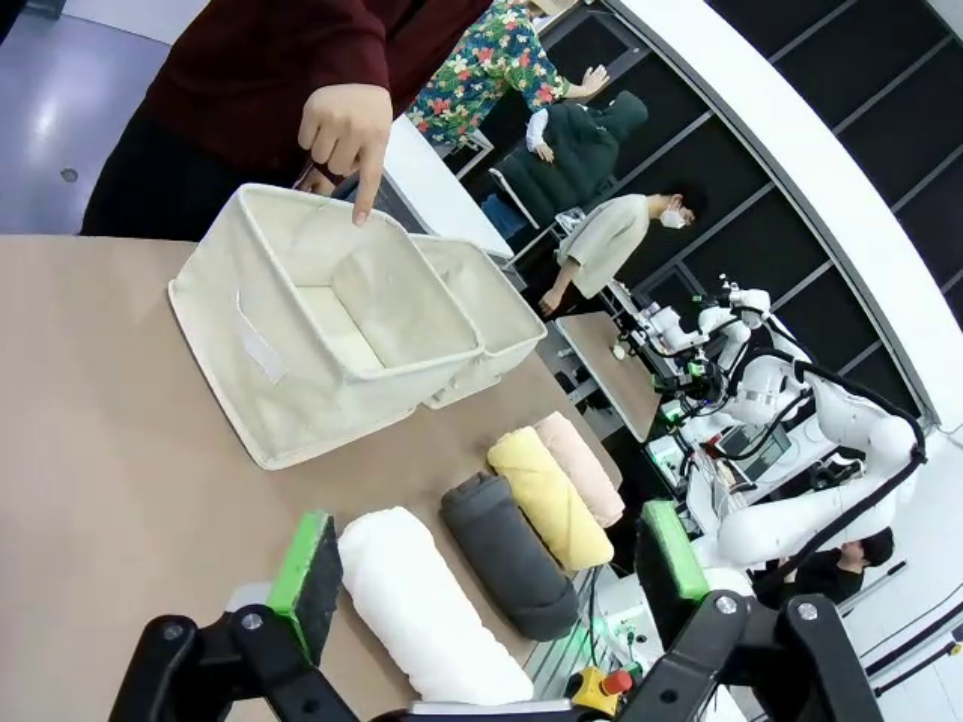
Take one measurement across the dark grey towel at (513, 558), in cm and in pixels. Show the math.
Physical size ≈ 8.0 cm
Endpoints: (480, 580), (541, 541)
Size in pixels = √((541 - 480)² + (580 - 541)²) = 72 px
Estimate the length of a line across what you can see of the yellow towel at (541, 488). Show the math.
Physical size ≈ 21.9 cm
Endpoints: (505, 435), (593, 564)
Size in pixels = √((593 - 505)² + (564 - 435)²) = 156 px
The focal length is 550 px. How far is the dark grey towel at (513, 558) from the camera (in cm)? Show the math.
Distance = focal length · physical size / size in pixels = 550 · 8.0 / 72 = 61.1 cm
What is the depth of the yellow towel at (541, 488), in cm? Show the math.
Distance = focal length · physical size / size in pixels = 550 · 21.9 / 156 = 77.2 cm
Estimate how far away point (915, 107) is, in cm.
288.0
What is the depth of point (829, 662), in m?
0.072
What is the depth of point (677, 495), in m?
2.175
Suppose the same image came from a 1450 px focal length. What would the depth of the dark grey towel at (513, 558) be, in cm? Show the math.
Distance = focal length · physical size / size in pixels = 1450 · 8.0 / 72 = 161.1 cm
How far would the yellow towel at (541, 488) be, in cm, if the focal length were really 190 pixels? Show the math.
Distance = focal length · physical size / size in pixels = 190 · 21.9 / 156 = 26.7 cm
